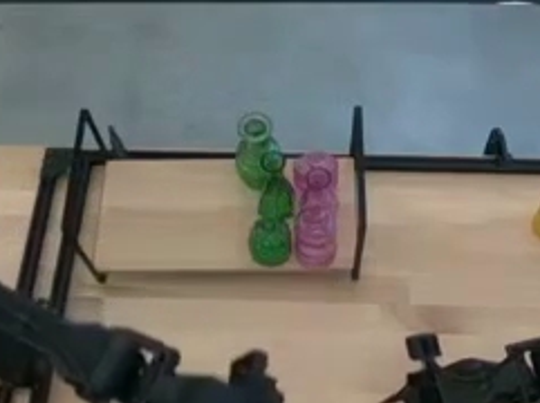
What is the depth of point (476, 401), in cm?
76.9
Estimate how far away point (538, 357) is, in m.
0.809
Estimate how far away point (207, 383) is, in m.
0.672
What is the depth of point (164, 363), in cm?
70.5
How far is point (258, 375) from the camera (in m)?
0.752
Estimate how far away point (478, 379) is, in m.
0.774
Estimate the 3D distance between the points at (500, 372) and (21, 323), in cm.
48.8
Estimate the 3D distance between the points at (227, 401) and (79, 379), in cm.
14.3
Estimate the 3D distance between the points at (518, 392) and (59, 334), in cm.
49.0
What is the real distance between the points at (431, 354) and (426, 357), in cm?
1.0
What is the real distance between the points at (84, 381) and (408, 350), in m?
0.405
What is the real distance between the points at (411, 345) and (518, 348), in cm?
14.1
